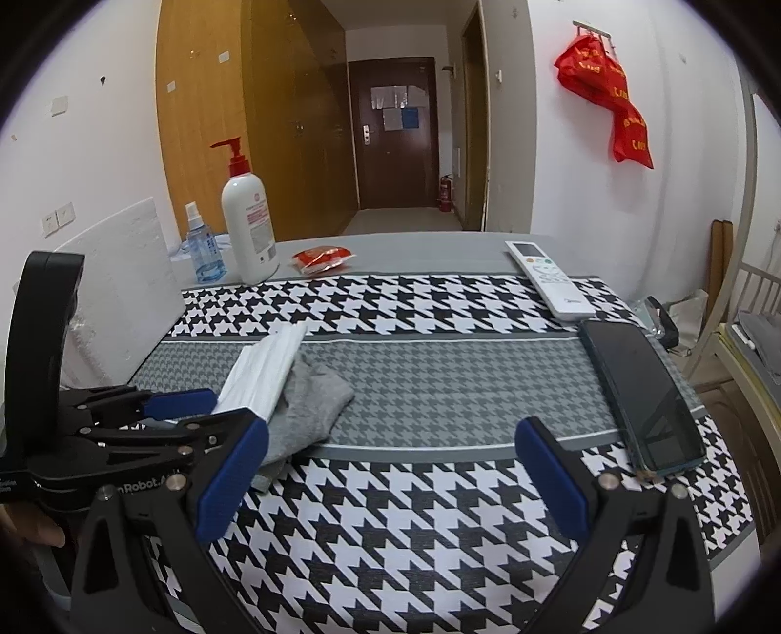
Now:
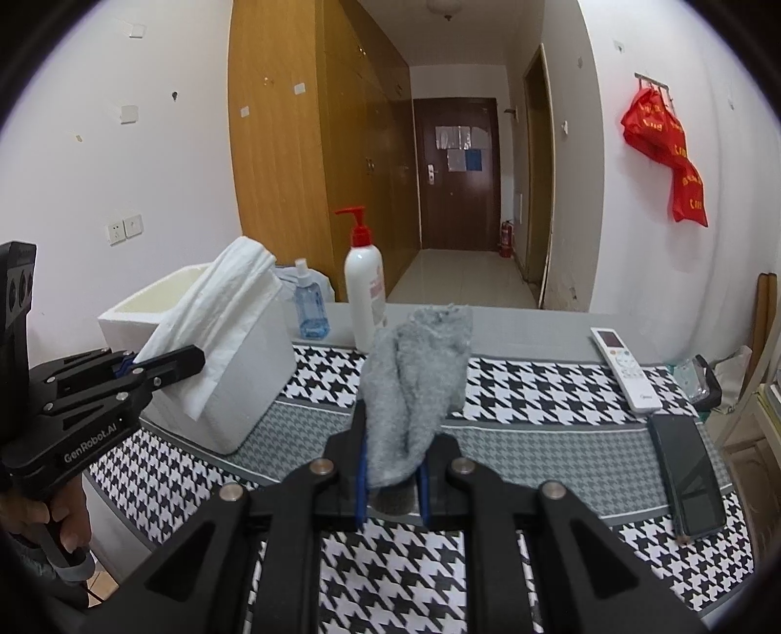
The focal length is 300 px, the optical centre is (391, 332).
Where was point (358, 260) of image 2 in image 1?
[233, 187]
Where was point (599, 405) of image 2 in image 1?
[512, 313]
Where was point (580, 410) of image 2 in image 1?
[485, 318]
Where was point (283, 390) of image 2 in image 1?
[170, 331]
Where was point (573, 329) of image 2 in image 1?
[486, 246]
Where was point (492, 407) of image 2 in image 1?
[372, 319]
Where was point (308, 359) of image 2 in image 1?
[199, 299]
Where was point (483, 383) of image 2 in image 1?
[366, 297]
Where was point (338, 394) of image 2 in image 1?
[216, 325]
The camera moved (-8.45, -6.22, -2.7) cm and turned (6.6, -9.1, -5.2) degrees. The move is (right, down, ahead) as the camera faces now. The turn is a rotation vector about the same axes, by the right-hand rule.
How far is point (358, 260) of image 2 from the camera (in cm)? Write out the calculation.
Same point in image 1: (233, 187)
Lens distortion: too large to triangulate
Depth by eye: about 36.9 cm
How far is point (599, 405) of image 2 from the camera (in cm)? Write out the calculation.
Same point in image 1: (512, 313)
Lens distortion: too large to triangulate
Depth by eye: about 28.5 cm
